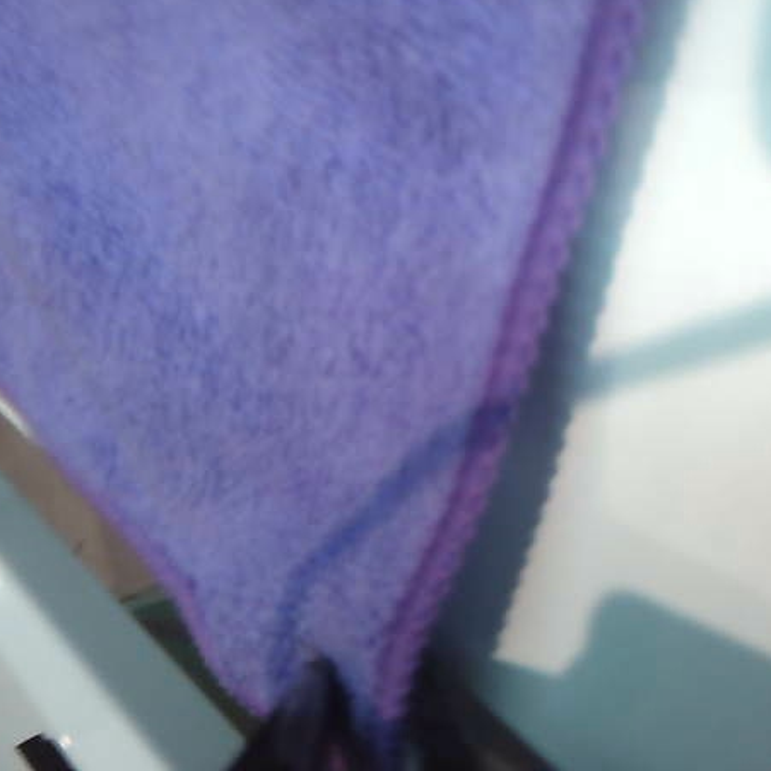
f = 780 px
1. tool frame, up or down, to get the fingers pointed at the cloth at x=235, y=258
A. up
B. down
A
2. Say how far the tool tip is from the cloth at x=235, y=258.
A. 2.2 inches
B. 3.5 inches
A
